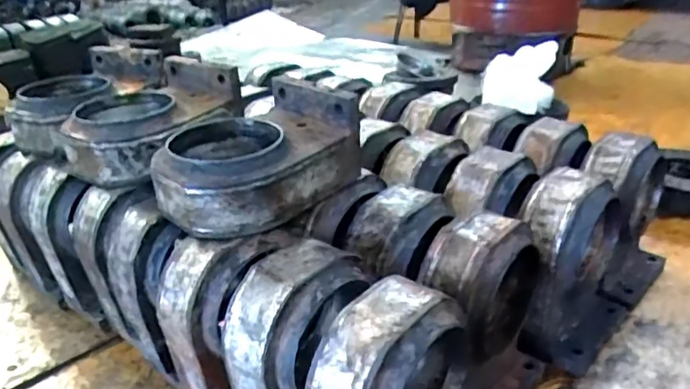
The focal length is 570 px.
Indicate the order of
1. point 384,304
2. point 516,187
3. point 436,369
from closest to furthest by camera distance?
point 384,304 → point 436,369 → point 516,187

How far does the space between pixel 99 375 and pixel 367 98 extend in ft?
3.284

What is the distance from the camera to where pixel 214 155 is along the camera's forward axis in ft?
3.333

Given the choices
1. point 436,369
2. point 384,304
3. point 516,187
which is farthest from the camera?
point 516,187

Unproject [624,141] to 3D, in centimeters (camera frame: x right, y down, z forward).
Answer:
(59.4, -11.2, 121.7)

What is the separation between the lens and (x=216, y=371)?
2.816 ft

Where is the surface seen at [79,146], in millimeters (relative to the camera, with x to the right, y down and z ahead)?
(-468, -84, 1009)

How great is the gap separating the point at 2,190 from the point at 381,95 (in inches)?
38.53

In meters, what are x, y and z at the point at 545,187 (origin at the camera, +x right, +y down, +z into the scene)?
(0.361, -0.012, 1.029)

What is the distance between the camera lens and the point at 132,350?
1098 mm

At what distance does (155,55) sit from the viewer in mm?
1337

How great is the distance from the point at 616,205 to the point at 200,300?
0.773 metres

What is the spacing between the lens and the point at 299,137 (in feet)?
3.167

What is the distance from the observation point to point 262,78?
78.67 inches

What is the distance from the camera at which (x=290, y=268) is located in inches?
30.52

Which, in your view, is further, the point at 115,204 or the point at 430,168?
the point at 430,168

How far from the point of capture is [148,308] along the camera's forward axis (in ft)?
3.072

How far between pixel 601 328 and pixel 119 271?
3.017 ft

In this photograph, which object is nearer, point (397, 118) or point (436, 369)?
point (436, 369)

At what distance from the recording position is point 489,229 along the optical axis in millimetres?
866

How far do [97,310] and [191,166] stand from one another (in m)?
0.529

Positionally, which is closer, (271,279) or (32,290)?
(271,279)

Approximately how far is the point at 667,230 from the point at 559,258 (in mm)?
807
